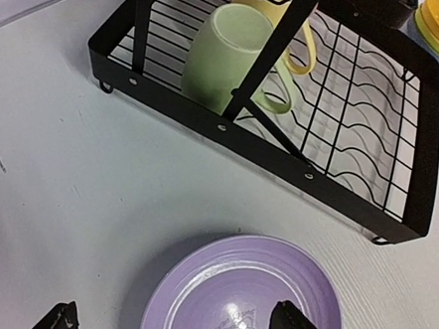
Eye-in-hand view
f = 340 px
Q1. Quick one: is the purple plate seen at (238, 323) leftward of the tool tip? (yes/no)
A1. No

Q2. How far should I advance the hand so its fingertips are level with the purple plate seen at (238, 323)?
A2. 12.4 centimeters

